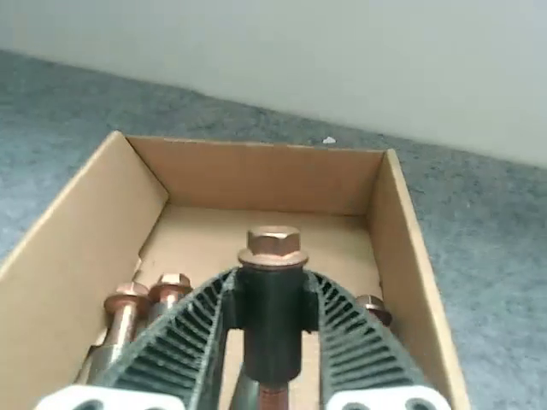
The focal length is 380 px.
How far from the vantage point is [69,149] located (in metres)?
0.30

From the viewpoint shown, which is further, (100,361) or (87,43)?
(87,43)

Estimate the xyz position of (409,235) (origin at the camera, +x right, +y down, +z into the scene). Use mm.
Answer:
(52, 12, 158)

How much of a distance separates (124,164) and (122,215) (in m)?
0.03

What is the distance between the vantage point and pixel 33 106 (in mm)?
357

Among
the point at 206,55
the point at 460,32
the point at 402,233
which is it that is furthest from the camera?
the point at 206,55

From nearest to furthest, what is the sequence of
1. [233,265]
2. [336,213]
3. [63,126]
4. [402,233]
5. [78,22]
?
1. [402,233]
2. [233,265]
3. [336,213]
4. [63,126]
5. [78,22]

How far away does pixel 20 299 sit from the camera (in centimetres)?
13.7

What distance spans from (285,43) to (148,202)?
183 mm

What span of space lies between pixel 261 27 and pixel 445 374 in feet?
0.96

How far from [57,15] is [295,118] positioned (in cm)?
28.4

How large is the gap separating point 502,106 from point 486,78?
2.4cm

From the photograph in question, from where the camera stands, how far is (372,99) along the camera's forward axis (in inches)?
12.43

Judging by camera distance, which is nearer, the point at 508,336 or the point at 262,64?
the point at 508,336

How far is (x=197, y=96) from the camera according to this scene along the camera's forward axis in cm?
37.9

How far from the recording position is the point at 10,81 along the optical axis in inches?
15.88

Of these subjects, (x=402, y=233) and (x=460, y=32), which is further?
(x=460, y=32)

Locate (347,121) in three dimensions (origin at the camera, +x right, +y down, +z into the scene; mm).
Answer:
(56, -73, 337)

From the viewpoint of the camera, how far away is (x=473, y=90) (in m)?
0.28

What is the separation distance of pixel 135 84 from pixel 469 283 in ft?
1.18

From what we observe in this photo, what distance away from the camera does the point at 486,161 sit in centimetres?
29.3

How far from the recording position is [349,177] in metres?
0.22

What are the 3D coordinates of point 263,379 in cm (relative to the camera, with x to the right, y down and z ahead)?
(-0.6, 5.1, 11.3)
